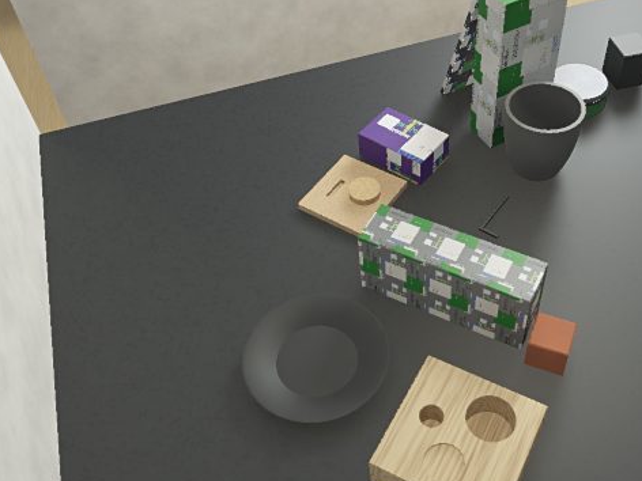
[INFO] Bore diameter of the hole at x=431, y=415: 0.9 in
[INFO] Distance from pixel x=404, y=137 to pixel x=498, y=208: 5.9 in
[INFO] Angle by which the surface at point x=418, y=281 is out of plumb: 0 degrees
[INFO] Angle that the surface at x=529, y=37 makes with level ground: 90 degrees
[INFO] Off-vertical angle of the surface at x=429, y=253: 90 degrees
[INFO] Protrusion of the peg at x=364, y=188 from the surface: 0.4 in
